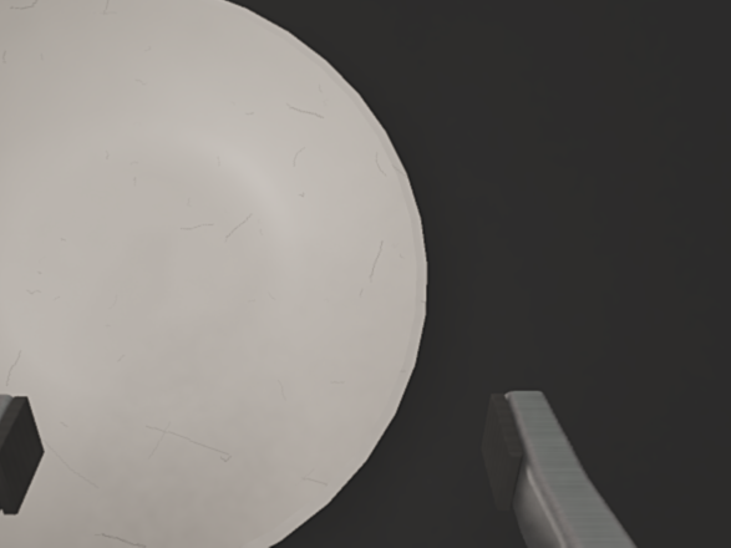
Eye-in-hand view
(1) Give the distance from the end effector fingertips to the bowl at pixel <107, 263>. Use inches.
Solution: 3.9 inches
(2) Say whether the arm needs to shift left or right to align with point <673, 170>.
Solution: right
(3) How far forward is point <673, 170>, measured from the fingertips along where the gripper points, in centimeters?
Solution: 15.7 centimeters
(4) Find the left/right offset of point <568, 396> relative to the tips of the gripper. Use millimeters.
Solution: right 93 millimeters
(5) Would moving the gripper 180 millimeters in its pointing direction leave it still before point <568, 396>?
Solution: no
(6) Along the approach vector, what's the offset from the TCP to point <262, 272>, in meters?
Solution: 0.089 meters
